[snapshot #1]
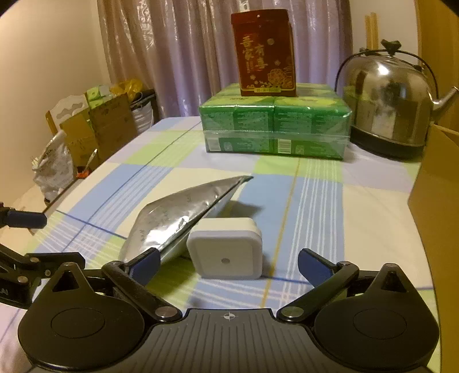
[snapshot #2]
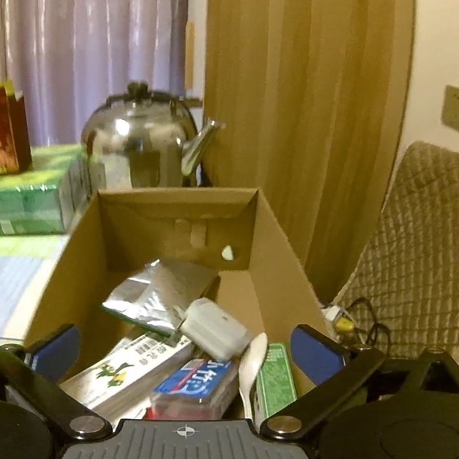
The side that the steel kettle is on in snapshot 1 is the right.
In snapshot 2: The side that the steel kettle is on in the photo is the left.
